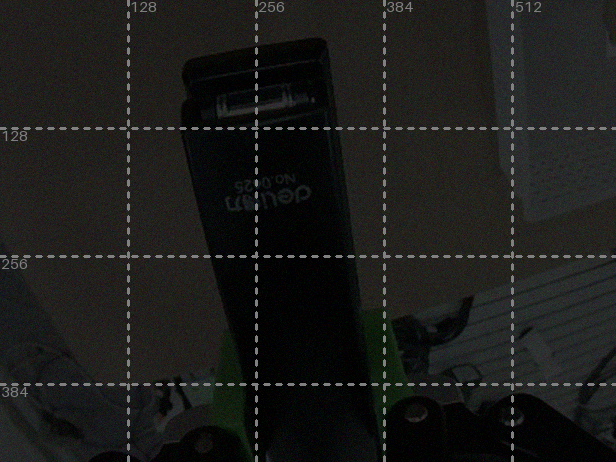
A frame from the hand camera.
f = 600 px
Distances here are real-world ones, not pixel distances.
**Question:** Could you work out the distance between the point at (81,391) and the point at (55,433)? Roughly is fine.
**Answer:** 259 millimetres

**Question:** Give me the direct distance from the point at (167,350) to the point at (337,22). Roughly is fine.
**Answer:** 351 millimetres

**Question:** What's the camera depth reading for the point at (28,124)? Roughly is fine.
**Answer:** 427 millimetres

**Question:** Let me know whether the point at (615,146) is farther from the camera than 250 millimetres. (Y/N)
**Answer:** Y

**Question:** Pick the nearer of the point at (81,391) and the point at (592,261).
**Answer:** the point at (592,261)

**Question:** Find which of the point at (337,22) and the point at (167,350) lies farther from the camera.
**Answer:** the point at (167,350)

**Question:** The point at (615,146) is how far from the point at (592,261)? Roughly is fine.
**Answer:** 326 millimetres

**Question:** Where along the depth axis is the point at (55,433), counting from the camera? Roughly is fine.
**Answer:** 1900 millimetres

